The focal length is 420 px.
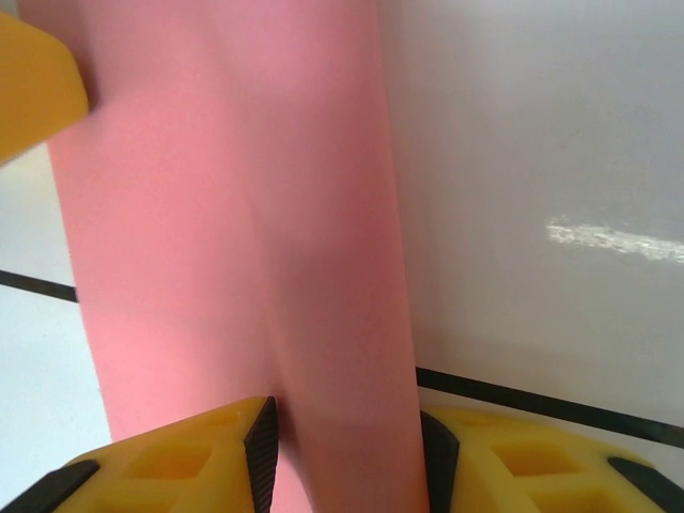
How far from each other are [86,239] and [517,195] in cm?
8.4

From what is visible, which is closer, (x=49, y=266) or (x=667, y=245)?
(x=667, y=245)

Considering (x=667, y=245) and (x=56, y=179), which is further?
(x=56, y=179)

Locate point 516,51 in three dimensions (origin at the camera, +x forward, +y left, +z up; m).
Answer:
(0.063, -0.026, 0.031)

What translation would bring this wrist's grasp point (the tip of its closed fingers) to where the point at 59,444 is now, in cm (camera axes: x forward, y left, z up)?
(1.3, 7.4, -1.2)

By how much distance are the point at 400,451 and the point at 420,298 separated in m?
0.027

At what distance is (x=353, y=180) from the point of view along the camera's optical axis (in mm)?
66

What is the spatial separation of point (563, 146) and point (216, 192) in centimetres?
5.8

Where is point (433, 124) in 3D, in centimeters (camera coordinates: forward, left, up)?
(6.8, -1.5, 2.2)

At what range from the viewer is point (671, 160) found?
0.061 metres

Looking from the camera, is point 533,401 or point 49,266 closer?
point 533,401

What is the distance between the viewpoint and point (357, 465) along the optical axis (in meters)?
0.074

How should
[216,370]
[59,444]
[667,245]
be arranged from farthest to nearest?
[59,444] → [216,370] → [667,245]

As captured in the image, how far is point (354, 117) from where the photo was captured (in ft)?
0.212

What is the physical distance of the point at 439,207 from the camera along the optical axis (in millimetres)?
71

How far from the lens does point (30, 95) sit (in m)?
0.073

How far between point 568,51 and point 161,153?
0.070 meters

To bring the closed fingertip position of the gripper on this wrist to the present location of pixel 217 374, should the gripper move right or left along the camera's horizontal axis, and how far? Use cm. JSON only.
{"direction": "left", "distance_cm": 2.8}

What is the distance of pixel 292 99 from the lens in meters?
0.065

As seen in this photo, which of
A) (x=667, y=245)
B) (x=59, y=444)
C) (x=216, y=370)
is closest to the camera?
(x=667, y=245)

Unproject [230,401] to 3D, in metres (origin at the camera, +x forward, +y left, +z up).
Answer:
(0.089, 0.023, -0.030)

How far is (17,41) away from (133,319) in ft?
0.179

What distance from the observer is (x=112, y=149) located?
3.18 inches

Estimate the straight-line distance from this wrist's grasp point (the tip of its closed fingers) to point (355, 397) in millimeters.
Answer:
24

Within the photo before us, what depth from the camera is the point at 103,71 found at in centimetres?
7.8

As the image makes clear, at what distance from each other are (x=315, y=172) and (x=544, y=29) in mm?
40
